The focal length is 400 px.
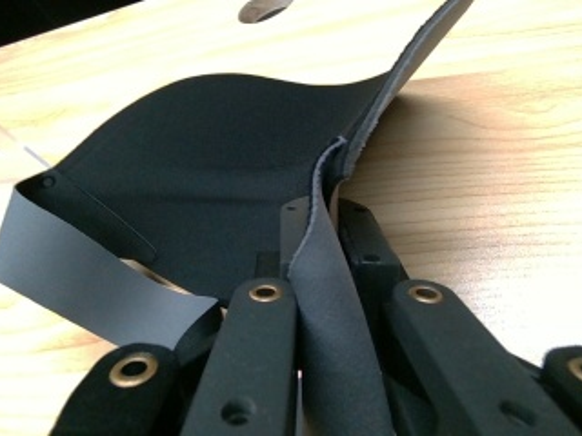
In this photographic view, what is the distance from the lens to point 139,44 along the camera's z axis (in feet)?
1.154

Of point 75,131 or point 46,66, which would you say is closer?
point 75,131

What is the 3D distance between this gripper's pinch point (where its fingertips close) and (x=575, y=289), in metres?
0.078

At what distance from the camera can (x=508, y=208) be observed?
13.9 centimetres

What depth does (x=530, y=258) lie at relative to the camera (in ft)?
0.417

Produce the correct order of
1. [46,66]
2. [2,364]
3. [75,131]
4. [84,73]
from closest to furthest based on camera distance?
[2,364] < [75,131] < [84,73] < [46,66]

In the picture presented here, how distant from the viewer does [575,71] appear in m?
0.163

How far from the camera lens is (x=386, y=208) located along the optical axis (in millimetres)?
158

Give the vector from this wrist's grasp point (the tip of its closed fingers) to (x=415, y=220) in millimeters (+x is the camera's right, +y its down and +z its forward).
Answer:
(39, -5, 38)

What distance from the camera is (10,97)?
40.0 cm

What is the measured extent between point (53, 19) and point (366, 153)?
1.589 m

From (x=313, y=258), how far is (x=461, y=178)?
98mm

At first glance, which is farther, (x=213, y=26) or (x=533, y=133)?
(x=213, y=26)

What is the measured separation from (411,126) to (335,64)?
7.4 centimetres

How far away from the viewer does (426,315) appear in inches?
2.70

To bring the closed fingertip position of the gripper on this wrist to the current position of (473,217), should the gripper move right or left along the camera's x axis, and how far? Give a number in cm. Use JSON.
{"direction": "right", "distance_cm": 5.7}

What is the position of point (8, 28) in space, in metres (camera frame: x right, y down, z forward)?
(-0.917, -0.616, 1.269)

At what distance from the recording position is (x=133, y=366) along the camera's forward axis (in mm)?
61

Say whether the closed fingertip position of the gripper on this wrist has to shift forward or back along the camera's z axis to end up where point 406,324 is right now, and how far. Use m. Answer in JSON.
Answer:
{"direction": "back", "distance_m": 0.044}

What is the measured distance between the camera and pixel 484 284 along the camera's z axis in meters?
0.128

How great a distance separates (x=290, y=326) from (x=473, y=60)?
0.579 ft

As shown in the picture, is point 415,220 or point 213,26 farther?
point 213,26

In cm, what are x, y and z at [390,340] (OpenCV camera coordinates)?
(1.8, 2.3, 7.3)

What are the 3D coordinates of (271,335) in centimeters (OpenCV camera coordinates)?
(-0.3, 1.9, 6.4)

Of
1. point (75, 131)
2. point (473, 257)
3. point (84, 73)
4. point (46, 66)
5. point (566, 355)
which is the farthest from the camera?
point (46, 66)

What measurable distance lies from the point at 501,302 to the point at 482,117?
8.3 cm

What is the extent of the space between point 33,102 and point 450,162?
378 mm
